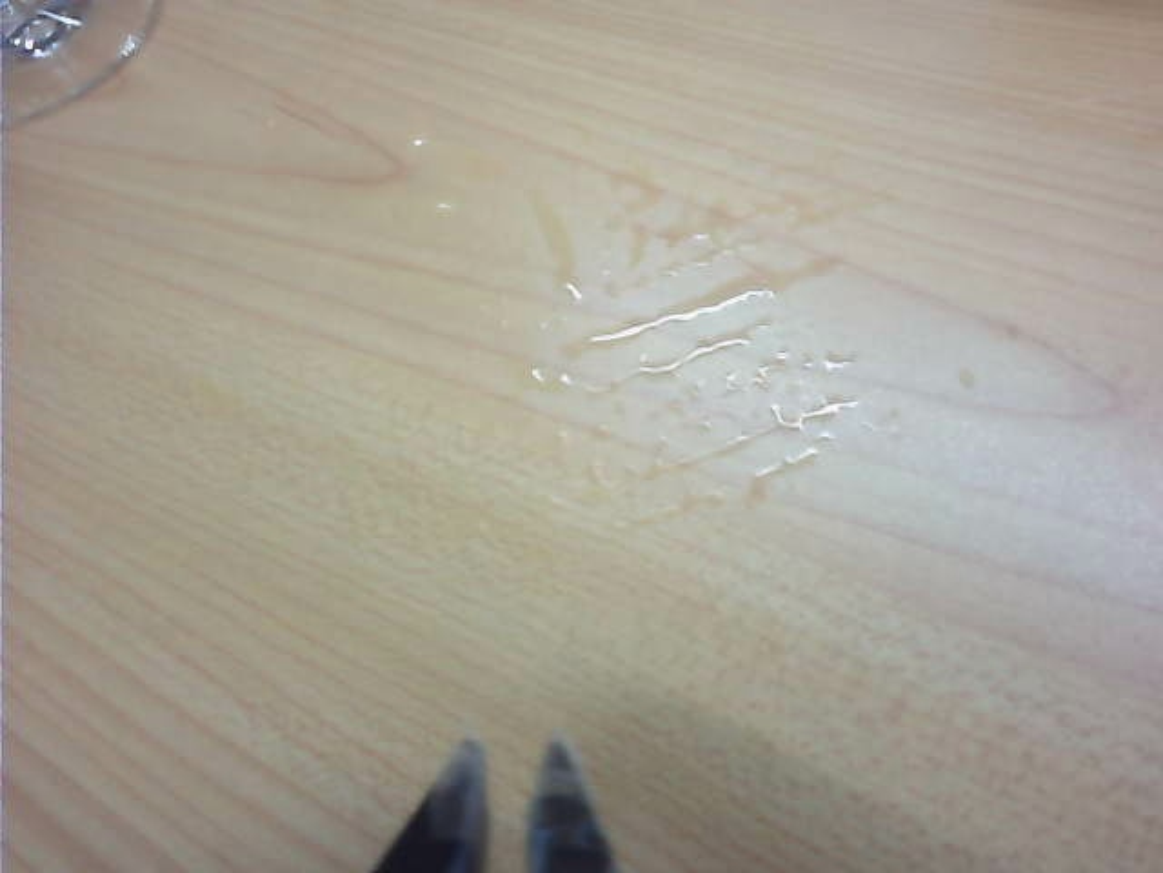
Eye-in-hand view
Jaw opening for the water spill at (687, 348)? 5.7 centimeters.
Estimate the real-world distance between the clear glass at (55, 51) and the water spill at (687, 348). 23.1 centimeters.
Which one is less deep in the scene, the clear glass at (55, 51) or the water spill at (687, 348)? The water spill.
